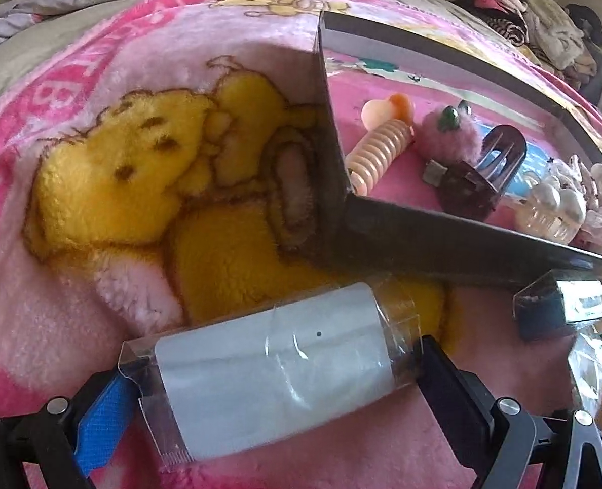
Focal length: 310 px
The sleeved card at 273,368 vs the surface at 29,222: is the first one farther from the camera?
No
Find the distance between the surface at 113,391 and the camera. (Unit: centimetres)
That's 7.1cm.
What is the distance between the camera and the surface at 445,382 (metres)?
Somewhere near 0.083m.
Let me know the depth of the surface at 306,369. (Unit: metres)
0.084m.
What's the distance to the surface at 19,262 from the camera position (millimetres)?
Close to 97mm.
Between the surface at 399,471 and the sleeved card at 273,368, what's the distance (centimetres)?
Best guess: 6.0cm.
